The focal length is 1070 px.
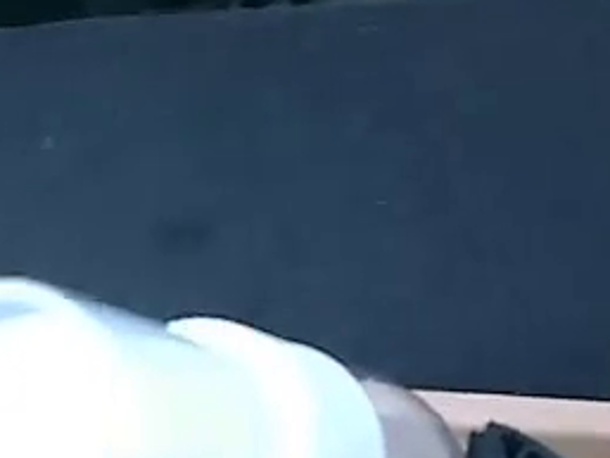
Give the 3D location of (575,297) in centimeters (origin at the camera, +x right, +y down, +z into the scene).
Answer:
(6.1, 1.5, 24.0)

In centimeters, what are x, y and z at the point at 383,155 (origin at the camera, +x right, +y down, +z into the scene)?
(2.0, -1.8, 27.3)

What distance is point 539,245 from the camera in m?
0.250

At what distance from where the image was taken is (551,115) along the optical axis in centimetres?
27.0

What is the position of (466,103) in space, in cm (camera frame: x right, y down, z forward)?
(4.1, -3.2, 27.7)

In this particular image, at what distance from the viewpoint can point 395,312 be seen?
0.246 metres

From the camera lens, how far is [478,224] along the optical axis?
256 mm

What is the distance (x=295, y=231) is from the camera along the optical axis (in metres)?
0.265

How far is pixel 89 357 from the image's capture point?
7.5 centimetres

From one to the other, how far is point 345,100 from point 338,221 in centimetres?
3.8

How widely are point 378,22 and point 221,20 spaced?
0.147 ft

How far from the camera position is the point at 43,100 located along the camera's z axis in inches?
12.03

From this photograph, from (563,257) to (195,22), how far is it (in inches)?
5.05

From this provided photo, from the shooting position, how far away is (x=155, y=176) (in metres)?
0.283

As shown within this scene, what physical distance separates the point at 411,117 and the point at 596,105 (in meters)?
0.046

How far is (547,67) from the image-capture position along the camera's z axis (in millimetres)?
278
